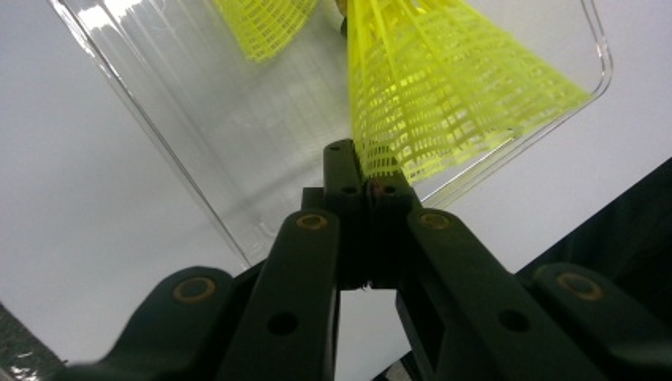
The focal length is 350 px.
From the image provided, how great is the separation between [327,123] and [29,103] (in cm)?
13.6

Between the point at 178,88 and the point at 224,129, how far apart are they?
28 millimetres

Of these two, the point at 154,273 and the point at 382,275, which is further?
the point at 154,273

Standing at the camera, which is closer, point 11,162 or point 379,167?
point 379,167

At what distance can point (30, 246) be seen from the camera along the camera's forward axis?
0.526ft

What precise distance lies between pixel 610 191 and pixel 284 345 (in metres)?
0.284

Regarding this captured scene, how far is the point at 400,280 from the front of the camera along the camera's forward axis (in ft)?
0.296

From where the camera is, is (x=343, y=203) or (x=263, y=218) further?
(x=263, y=218)

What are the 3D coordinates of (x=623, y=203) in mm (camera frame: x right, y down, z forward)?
(245, 11, 291)

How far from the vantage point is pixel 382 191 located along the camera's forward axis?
90mm

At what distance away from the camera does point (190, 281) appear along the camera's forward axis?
2.46 inches

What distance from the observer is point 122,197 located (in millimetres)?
167

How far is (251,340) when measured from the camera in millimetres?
50

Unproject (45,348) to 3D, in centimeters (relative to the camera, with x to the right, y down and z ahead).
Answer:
(-14.4, 7.8, 16.9)

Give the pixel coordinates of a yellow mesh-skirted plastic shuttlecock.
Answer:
(444, 88)

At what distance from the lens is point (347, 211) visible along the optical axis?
8.8 cm

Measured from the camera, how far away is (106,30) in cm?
15.4

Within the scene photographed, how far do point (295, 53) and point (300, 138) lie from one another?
44 millimetres
